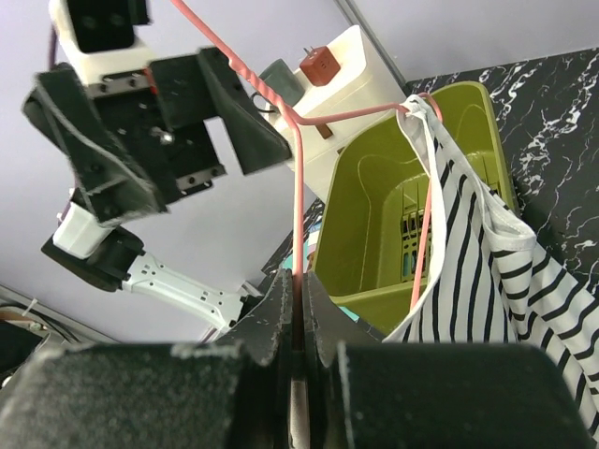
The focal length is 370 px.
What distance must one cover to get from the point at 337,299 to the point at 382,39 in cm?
83.6

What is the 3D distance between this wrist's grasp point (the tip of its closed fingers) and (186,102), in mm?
190

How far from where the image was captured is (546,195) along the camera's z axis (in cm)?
55.7

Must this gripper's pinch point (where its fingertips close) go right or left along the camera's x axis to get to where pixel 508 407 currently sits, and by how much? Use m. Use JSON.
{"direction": "right", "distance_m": 0.019}

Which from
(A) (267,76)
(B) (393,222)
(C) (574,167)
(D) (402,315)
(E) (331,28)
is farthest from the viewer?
(E) (331,28)

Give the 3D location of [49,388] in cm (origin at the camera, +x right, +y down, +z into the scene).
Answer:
(-2.2, 1.4, 3.2)

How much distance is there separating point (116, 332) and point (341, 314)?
89.7cm

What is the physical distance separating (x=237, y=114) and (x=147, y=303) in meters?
0.736

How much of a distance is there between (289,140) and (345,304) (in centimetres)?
42.9

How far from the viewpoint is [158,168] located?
265 mm

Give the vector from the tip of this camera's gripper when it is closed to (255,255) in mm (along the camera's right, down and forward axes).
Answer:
(-126, 53, 823)

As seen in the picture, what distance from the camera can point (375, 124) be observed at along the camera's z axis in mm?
682

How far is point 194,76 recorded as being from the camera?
0.910 feet

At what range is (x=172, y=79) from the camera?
0.883 ft

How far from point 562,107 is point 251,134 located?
2.123 feet

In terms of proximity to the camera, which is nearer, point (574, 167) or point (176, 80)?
point (176, 80)

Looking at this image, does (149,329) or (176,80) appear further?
(149,329)

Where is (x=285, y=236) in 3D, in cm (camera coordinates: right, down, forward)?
(-4.7, 2.1, 100.5)

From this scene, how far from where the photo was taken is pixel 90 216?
44.7 cm

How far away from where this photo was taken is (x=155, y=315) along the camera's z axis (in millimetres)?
881

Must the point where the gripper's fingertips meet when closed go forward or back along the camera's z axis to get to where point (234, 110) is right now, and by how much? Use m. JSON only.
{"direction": "forward", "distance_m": 0.108}

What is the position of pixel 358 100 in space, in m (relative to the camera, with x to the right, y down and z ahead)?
(0.107, -0.246, 0.704)

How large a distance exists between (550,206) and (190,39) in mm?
772

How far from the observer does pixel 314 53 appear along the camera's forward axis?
2.525ft

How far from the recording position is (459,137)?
26.00 inches

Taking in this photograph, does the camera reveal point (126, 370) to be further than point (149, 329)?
No

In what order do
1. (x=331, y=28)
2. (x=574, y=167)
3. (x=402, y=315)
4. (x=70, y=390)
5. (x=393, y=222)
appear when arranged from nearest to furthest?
(x=70, y=390) < (x=402, y=315) < (x=574, y=167) < (x=393, y=222) < (x=331, y=28)
